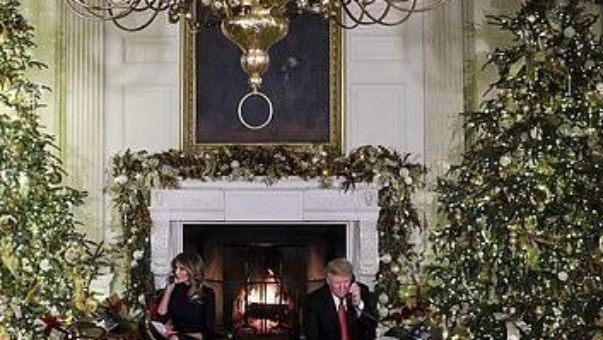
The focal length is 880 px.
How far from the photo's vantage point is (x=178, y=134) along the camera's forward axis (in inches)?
337

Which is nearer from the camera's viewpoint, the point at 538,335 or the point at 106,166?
the point at 538,335

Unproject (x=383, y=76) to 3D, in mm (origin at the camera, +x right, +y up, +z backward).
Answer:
(792, 910, -8595)

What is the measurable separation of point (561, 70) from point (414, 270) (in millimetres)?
2357

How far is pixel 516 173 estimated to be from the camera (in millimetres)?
6793

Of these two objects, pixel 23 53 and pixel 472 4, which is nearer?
pixel 23 53

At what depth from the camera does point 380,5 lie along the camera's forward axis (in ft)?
28.3

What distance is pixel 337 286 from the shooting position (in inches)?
211

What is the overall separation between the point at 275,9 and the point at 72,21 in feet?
15.7

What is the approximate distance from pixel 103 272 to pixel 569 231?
14.0ft

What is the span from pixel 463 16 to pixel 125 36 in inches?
131

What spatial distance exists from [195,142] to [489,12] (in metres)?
3.12

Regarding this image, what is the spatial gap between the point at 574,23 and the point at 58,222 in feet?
14.6

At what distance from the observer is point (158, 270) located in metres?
8.06

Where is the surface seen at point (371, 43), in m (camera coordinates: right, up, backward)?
(0.68, 1.23, -8.61)

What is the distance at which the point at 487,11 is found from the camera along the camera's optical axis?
8698 mm

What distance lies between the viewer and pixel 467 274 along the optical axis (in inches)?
273

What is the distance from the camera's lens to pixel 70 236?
24.0ft

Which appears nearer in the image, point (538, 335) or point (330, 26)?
point (538, 335)

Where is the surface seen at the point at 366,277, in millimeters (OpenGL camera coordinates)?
(596, -992, -8153)

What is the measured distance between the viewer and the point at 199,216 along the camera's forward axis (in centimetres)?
815
